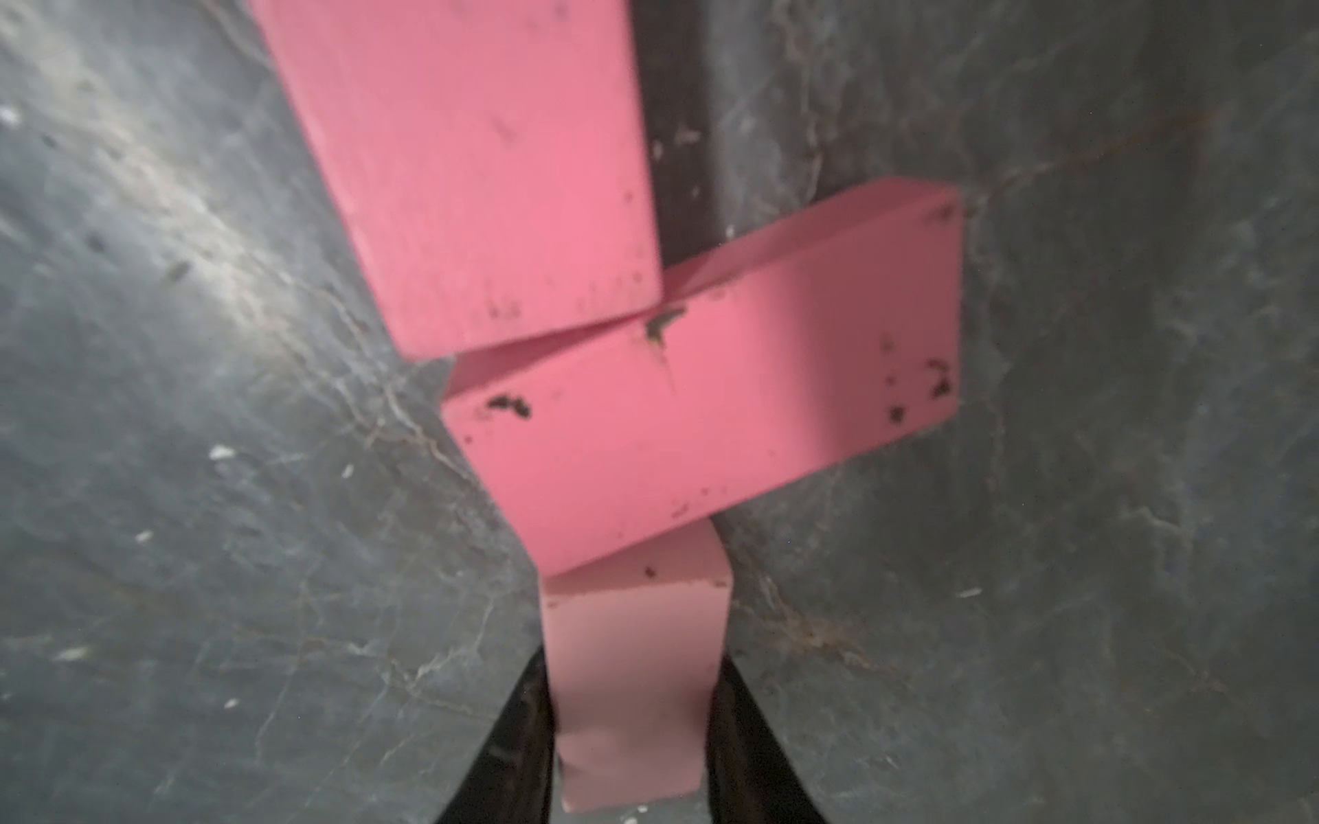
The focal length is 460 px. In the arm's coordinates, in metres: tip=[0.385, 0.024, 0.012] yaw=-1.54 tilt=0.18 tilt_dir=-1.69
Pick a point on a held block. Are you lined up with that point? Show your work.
Held block: at (635, 643)
Going straight down, the gripper lands at: (638, 676)
Error right in the picture: about -0.003 m
Error up in the picture: about 0.026 m
Picture right, in the arm's axes = (cos(yaw), sin(yaw)) = (cos(-1.54), sin(-1.54)) = (0.031, -1.000)
Picture up, in the arm's axes = (-sin(yaw), cos(yaw)) = (1.000, 0.031)
Move = error right * picture right + error up * picture up = -0.003 * (0.031, -1.000) + 0.026 * (1.000, 0.031) = (0.026, 0.004) m
Target = tip + move = (0.385, 0.024) + (0.026, 0.004) = (0.411, 0.028) m
Distance to move = sqrt(0.026^2 + 0.004^2) = 0.026 m
Lined up (within 0.02 m)? 0.026 >= 0.02, so no
